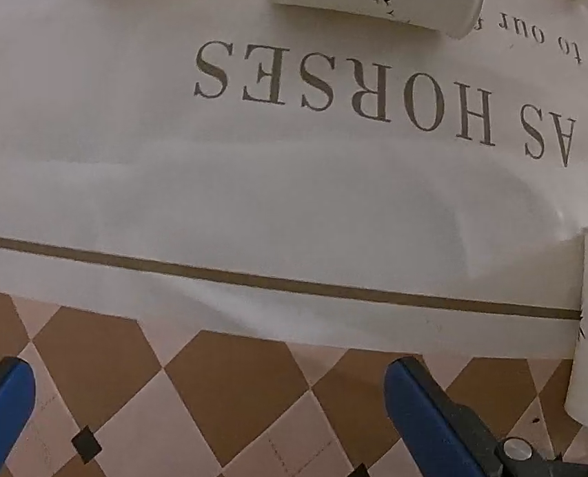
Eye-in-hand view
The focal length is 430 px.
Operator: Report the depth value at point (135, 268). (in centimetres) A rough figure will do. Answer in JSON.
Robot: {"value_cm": 16}
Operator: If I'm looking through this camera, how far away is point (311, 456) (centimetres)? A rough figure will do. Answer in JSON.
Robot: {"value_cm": 16}
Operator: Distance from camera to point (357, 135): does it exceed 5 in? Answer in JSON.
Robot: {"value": true}
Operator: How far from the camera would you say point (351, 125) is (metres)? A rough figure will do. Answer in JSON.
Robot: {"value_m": 0.18}
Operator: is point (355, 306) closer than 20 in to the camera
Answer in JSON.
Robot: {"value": true}
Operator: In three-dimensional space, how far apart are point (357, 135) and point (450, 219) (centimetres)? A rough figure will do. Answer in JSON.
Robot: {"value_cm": 5}
